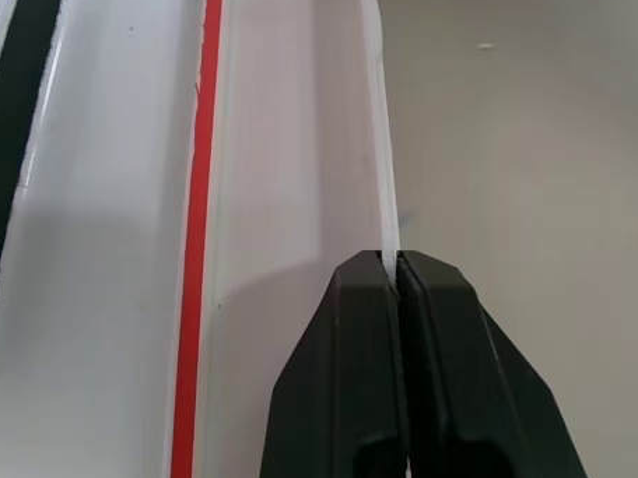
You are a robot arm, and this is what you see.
In this photo, of the spot at pixel (41, 322) and the spot at pixel (133, 38), the more distant one is the spot at pixel (133, 38).
The spot at pixel (23, 169) appears at a camera distance of 126 mm.
In this image, the depth of the spot at pixel (112, 273) is roughly 116 mm.
Straight-line distance, the spot at pixel (46, 174) to the spot at pixel (23, 169): 5 mm.
Weighing the spot at pixel (535, 373) against the spot at pixel (210, 404) for camera distance, the nearer is the spot at pixel (535, 373).
The depth of the spot at pixel (46, 174) is 126 mm.
